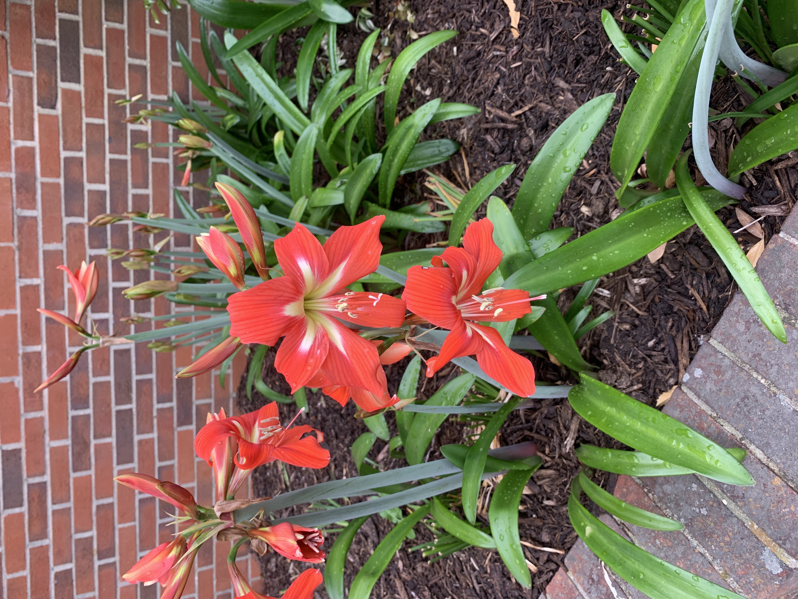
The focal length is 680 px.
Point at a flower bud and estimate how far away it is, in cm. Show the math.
Location: (246, 226)
Endpoints: (223, 183), (268, 278)
Apparent size = √((268 - 223)² + (278 - 183)²) = 105 px
Actual size ≈ 8.1 cm
Depth = focal length · actual size / apparent size = 680 · 8.1 / 105 = 52.5 cm
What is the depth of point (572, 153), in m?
0.683
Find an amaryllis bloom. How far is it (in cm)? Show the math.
Location: (471, 307)
Endpoints: (445, 250), (515, 394)
Apparent size = √((515 - 445)² + (394 - 250)²) = 160 px
Actual size ≈ 12.5 cm
Depth = focal length · actual size / apparent size = 680 · 12.5 / 160 = 53.1 cm
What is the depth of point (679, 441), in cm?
60.7
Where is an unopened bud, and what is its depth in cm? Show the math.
Location: (149, 289)
Endpoints: (123, 294), (176, 284)
Apparent size = √((176 - 123)² + (294 - 284)²) = 54 px
Actual size ≈ 6.4 cm
Depth = focal length · actual size / apparent size = 680 · 6.4 / 54 = 80.6 cm
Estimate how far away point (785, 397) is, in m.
0.642
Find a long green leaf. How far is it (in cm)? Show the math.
Location: (610, 247)
Endpoints: (507, 287), (725, 196)
Apparent size = √((725 - 507)² + (287 - 196)²) = 236 px
Actual size ≈ 22.2 cm
Depth = focal length · actual size / apparent size = 680 · 22.2 / 236 = 64.0 cm
